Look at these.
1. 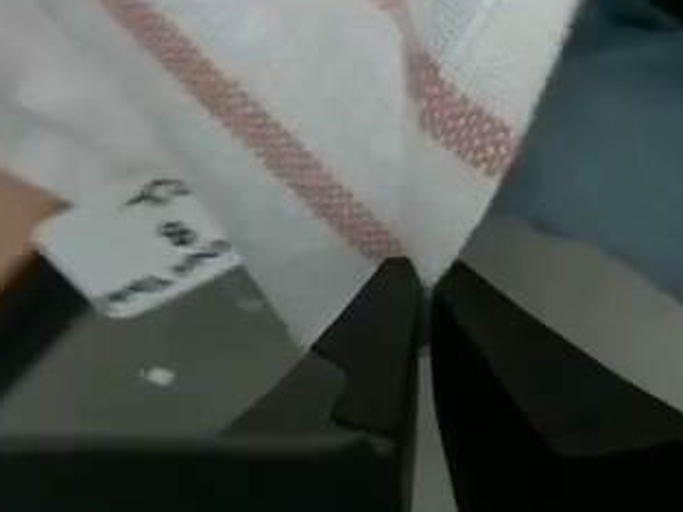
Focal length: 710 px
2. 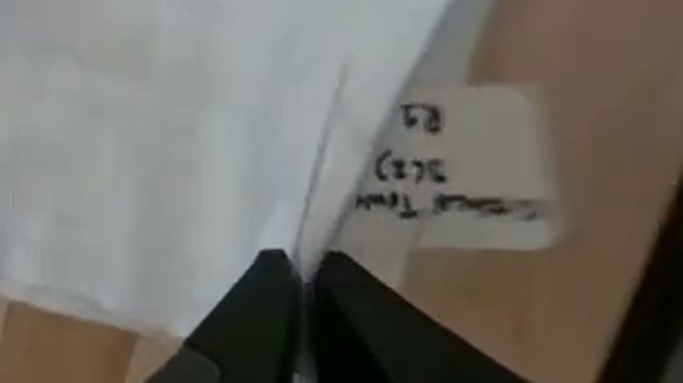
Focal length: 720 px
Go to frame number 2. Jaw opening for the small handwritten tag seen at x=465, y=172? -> Best guess: 5.8 cm.
